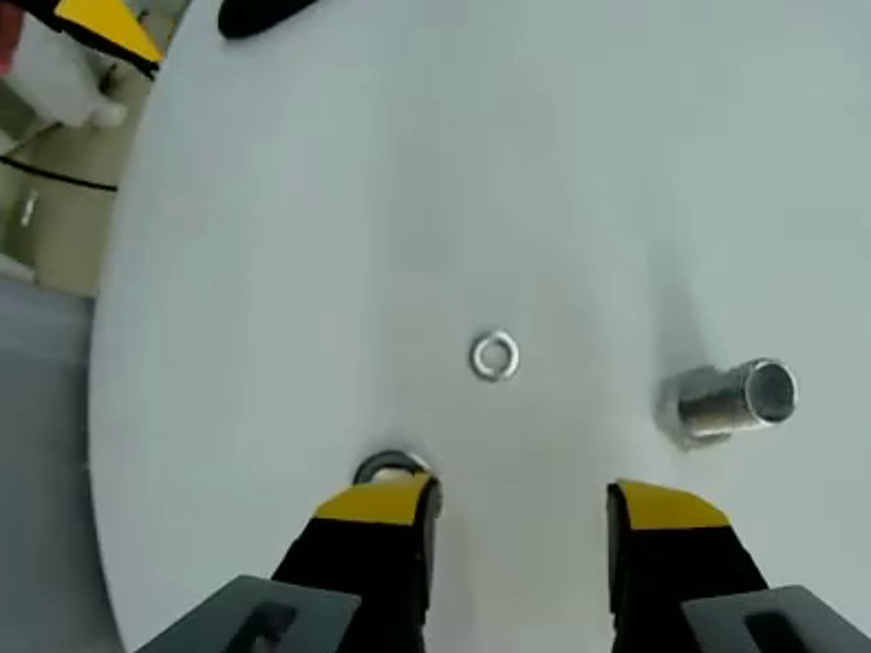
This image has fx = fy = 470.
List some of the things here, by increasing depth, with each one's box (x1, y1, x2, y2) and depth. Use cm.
metal cylinder: [664, 360, 796, 443], 13.3 cm
metal ring: [353, 448, 430, 485], 16.5 cm
metal ring: [470, 329, 520, 382], 17.6 cm

